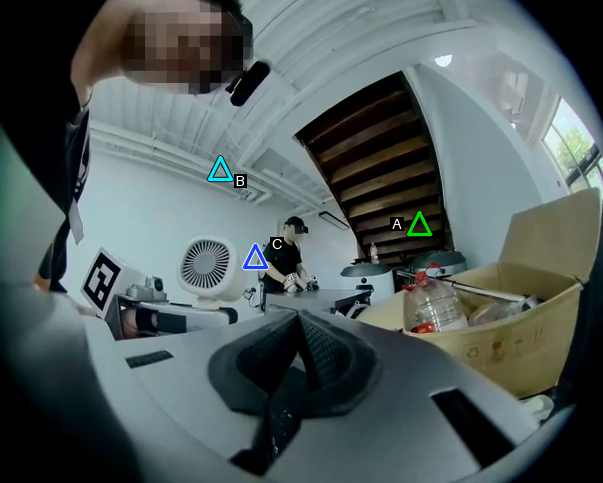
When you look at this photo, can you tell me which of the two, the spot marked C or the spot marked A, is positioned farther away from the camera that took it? The spot marked C
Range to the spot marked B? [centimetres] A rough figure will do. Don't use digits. One hundred fifty-eight centimetres
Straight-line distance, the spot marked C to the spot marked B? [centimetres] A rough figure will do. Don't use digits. One hundred forty-one centimetres
